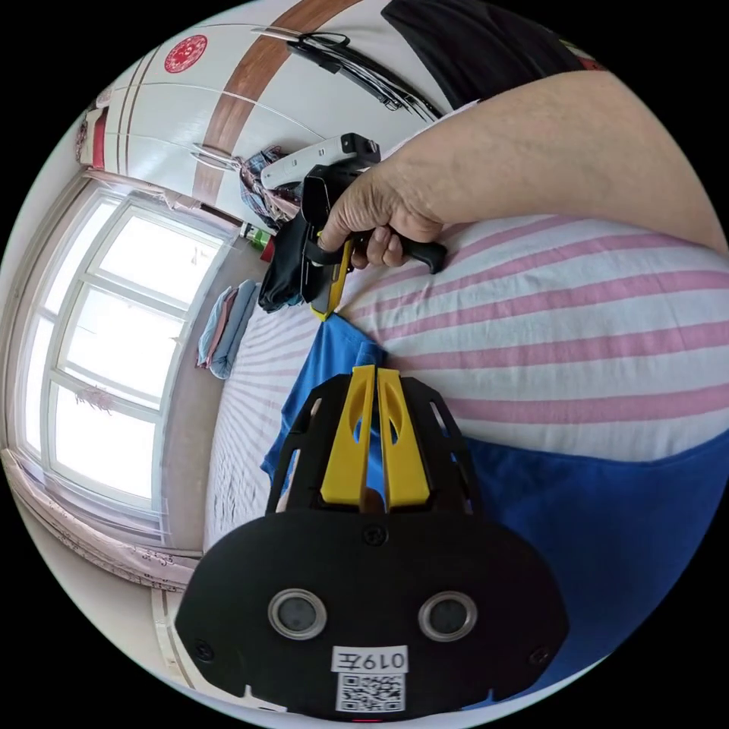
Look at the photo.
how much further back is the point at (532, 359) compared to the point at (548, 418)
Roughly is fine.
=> 2 centimetres.
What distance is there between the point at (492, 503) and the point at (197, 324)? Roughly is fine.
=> 260 centimetres.
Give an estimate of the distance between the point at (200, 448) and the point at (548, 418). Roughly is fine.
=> 257 centimetres.
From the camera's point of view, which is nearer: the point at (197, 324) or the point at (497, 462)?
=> The point at (497, 462).
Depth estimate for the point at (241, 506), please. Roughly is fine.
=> 65 centimetres.
